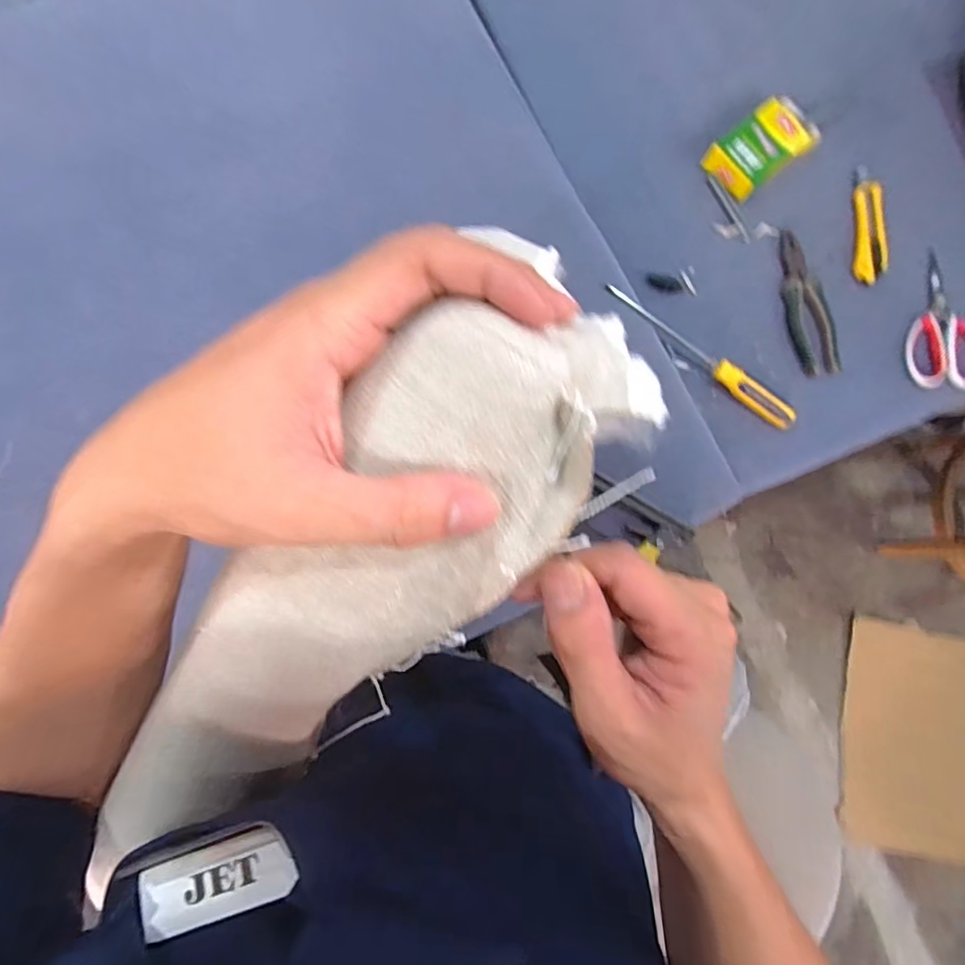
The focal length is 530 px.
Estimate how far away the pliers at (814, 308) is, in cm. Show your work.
Edges: (784, 229), (825, 373)
Actual size parallel to the image plane ~ 19.4 cm
Apparent size = sqrt((825 - 784)**2 + (373 - 229)**2) = 150 px
Depth = focal length * actual size / apparent size = 530 * 19.4 / 150 = 68.5 cm
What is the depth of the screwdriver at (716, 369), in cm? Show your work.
Edges: (605, 284), (793, 425)
Actual size parallel to the image plane ~ 29.1 cm
Apparent size = sqrt((793 - 605)**2 + (425 - 284)**2) = 235 px
Depth = focal length * actual size / apparent size = 530 * 29.1 / 235 = 65.6 cm
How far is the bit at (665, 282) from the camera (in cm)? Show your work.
Edges: (645, 281), (683, 285)
Actual size parallel to the image plane ~ 5.0 cm
Apparent size = sqrt((683 - 645)**2 + (285 - 281)**2) = 38 px
Depth = focal length * actual size / apparent size = 530 * 5.0 / 38 = 69.7 cm
